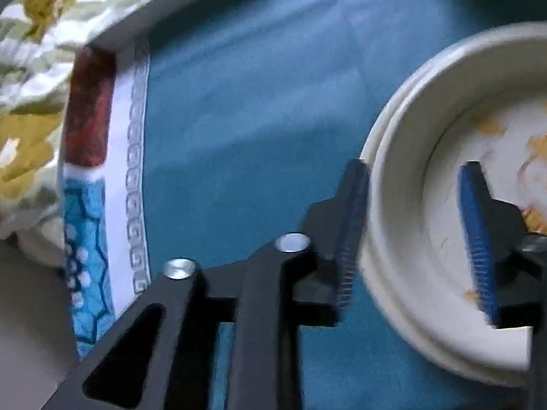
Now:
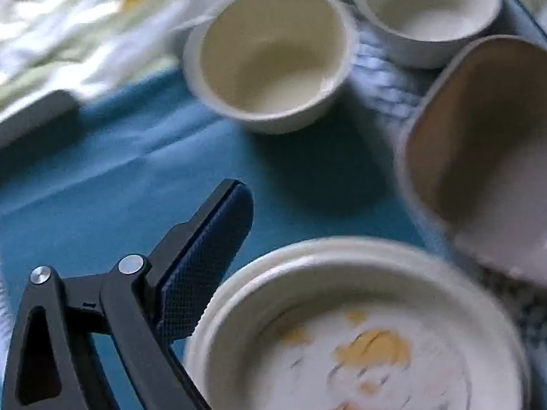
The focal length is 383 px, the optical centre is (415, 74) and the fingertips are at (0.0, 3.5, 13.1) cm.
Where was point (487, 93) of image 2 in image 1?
out of view
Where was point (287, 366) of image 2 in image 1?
[475, 159]
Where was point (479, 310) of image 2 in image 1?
out of view
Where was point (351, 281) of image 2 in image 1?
[545, 63]
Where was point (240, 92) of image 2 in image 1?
out of view
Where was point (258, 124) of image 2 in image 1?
out of view
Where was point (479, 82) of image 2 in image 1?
out of view
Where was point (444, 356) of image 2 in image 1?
out of view
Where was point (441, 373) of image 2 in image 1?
out of view
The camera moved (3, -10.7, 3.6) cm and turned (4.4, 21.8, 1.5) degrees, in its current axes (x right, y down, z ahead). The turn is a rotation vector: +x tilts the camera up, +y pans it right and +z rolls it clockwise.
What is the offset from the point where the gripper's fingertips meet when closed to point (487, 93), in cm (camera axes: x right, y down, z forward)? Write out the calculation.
In image 1: out of view, so can't triangulate
Depth ≈ 27.6 cm
Right of the camera = (x - centre x) × depth / focal length = (487 - 415) × 27.6 / 383 = 5.2 cm
Down from the camera = (y - centre y) × depth / focal length = (93 - 74) × 27.6 / 383 = 1.4 cm
From the fingertips = (right, down, depth) - fingertips = (5.2, 1.4, 27.6) - (0.0, 3.5, 13.1) = (5.2, -2.1, 14.5) cm
Between the fingers? no
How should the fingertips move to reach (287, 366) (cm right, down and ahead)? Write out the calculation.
In image 1: (475, 159)
Lens distortion: too large to triangulate
Depth ≈ 16.6 cm
Right of the camera ≈ -7.5 cm
Down from the camera ≈ 17.1 cm
From the fingertips = (right, down, depth) - fingertips = (-7.5, 17.1, 16.6) - (0.0, 3.5, 13.1) = (-7.5, 13.6, 3.5) cm
Between the fingers? no
